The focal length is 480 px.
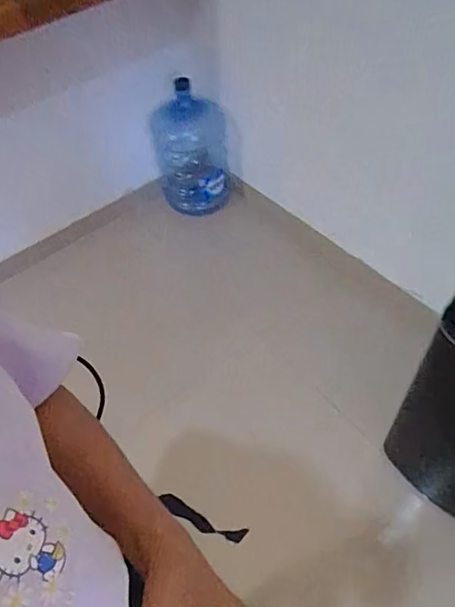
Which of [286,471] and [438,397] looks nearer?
[438,397]

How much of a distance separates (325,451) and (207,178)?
3.675 feet

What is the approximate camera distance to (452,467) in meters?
1.08

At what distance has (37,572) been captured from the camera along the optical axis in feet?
0.62

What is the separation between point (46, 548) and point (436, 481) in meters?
1.13

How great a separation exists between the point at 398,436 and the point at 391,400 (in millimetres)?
176

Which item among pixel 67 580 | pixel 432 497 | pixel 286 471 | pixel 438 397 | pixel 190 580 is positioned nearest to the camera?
pixel 67 580

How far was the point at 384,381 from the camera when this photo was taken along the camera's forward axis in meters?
1.33

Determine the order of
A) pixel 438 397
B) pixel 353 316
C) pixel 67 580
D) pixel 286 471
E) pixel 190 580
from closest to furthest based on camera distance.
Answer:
pixel 67 580 → pixel 190 580 → pixel 438 397 → pixel 353 316 → pixel 286 471

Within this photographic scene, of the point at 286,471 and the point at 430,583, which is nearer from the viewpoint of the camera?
the point at 430,583

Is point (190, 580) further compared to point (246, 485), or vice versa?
point (246, 485)

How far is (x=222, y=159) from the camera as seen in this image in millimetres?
1841

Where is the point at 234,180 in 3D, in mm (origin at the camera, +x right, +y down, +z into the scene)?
(28, -493, 1912)

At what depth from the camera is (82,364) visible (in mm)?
546

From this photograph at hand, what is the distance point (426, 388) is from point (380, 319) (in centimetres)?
29.7

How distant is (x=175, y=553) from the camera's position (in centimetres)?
27.9

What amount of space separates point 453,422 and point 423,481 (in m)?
0.21

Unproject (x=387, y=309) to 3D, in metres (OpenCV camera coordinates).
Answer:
(0.420, 0.015, 1.252)

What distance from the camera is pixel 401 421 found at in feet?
3.69

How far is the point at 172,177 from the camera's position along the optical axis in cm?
199.8

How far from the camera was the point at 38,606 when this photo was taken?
18.4cm

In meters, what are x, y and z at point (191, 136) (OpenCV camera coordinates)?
(-0.136, -0.628, 1.796)

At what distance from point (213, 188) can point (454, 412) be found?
1.25 metres
